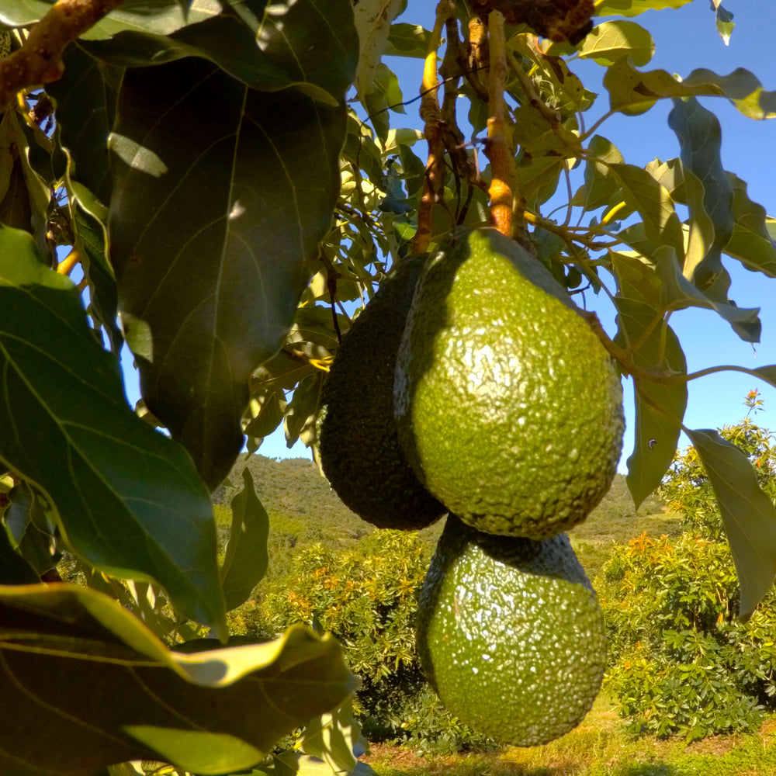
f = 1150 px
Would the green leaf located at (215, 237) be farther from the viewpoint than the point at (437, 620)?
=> No
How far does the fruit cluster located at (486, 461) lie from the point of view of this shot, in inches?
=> 14.9in
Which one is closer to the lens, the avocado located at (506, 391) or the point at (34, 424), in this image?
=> The point at (34, 424)
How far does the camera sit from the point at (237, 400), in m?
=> 0.326m
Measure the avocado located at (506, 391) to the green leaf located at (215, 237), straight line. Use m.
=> 0.110m
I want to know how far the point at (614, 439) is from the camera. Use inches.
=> 15.5in
